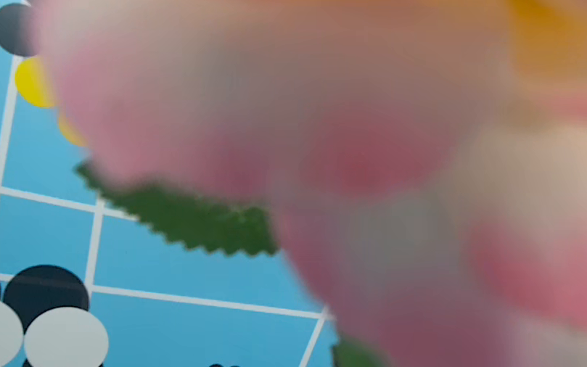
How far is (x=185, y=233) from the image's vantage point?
0.297 ft

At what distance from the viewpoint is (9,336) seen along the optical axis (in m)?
0.414

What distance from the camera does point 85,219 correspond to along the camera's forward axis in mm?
403

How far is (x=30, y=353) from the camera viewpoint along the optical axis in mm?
416

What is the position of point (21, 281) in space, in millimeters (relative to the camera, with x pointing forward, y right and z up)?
(408, -185, -66)

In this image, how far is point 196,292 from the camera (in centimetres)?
41.6

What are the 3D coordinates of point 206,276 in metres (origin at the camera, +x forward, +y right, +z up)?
(0.414, -0.063, -0.070)

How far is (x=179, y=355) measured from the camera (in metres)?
0.423

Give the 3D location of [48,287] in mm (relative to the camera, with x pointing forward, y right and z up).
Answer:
(410, -170, -72)

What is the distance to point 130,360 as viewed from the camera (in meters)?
0.422

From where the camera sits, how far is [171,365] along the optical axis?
424mm

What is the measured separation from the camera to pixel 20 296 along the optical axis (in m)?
0.409
